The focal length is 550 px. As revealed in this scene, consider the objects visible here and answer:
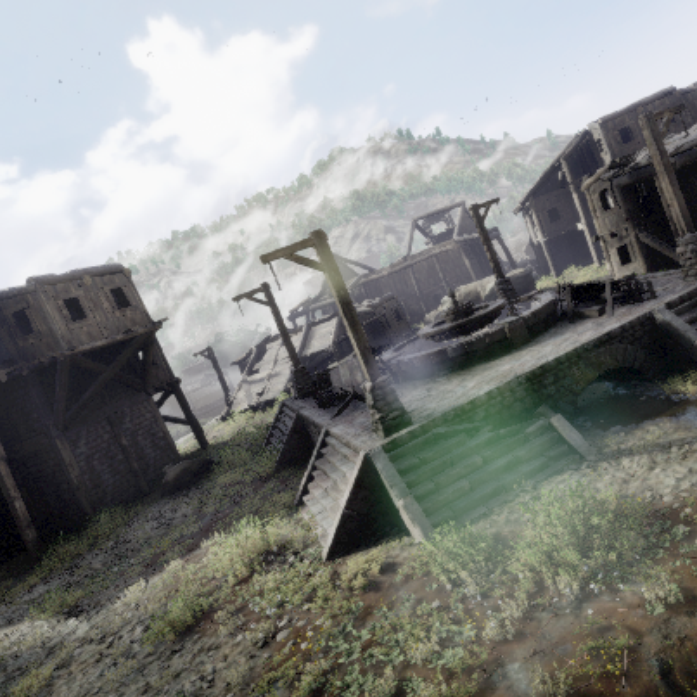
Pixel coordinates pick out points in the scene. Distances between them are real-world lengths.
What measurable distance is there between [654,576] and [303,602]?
19.0 feet

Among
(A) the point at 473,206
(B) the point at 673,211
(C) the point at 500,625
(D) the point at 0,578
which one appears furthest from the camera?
(A) the point at 473,206

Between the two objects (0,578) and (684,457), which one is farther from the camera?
(0,578)

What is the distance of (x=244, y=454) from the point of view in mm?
23114

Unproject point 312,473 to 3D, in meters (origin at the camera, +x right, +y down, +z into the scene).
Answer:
(-0.93, 3.26, 14.93)

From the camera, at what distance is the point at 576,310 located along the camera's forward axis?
53.3ft

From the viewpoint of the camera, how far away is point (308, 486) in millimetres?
14683

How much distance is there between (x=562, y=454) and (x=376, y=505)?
13.0 ft

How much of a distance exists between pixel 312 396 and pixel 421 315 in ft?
85.8

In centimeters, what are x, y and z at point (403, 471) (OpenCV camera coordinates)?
(114, 246, 1134)

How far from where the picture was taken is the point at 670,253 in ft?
77.4

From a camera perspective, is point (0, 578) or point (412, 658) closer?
point (412, 658)

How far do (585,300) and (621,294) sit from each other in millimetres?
1185

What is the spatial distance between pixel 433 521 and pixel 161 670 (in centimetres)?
532

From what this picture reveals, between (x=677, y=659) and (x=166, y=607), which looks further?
(x=166, y=607)

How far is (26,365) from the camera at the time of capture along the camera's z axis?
2176cm

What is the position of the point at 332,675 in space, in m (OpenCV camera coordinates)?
(-0.19, 4.48, 7.94)

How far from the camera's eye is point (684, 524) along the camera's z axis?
7.88 metres

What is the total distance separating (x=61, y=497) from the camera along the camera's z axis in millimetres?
22573

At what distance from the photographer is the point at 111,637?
11896mm

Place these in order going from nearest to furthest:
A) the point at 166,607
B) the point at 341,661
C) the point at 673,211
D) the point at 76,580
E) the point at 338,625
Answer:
the point at 341,661 < the point at 338,625 < the point at 166,607 < the point at 673,211 < the point at 76,580

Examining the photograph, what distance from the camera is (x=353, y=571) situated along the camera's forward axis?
10.2 m

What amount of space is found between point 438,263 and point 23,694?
38497mm
